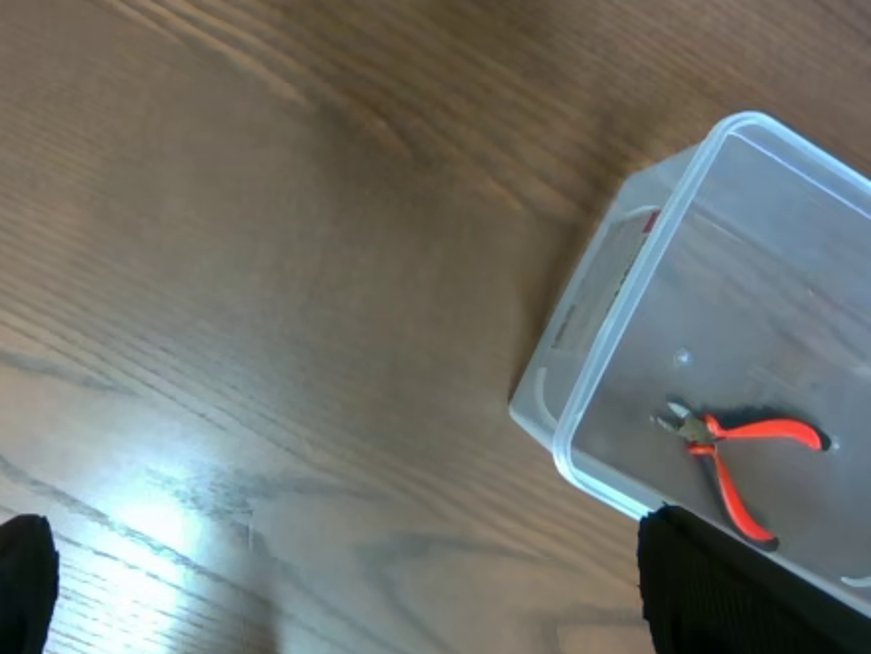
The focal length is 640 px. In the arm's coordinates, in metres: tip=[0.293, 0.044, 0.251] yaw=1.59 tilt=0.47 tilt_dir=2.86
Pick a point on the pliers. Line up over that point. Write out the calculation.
Pliers: at (696, 429)
Spot straight below the gripper: (295, 370)
Gap right in the image ≈ 0.240 m
Gap up in the image ≈ -0.038 m
Image right, in the arm's axes = (cos(yaw), sin(yaw)) = (cos(1.59), sin(1.59)) = (-0.019, 1.000)
Image up, in the arm's axes = (-sin(yaw), cos(yaw)) = (-1.000, -0.019)
Move = gap right * image right + gap up * image up = 0.240 * (-0.019, 1.000) + (-0.038) * (-1.000, -0.019) = (0.033, 0.241) m
Goal = tip + move = (0.293, 0.044) + (0.033, 0.241) = (0.326, 0.285) m
Length of the move = sqrt(0.033^2 + 0.241^2) = 0.243 m
Lined up already (within 0.02 m)? 0.243 >= 0.02, so no
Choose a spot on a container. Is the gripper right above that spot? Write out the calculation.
Container: at (771, 291)
Spot straight below the gripper: (295, 370)
Gap right in the image ≈ 0.288 m
Gap up in the image ≈ 0.046 m
Image right, in the arm's axes = (cos(yaw), sin(yaw)) = (cos(1.59), sin(1.59)) = (-0.019, 1.000)
Image up, in the arm's axes = (-sin(yaw), cos(yaw)) = (-1.000, -0.019)
Move = gap right * image right + gap up * image up = 0.288 * (-0.019, 1.000) + 0.046 * (-1.000, -0.019) = (-0.051, 0.287) m
Goal = tip + move = (0.293, 0.044) + (-0.051, 0.287) = (0.242, 0.331) m
Length of the move = sqrt((-0.051)^2 + 0.287^2) = 0.291 m
Lined up (within 0.02 m)? 0.291 >= 0.02, so no
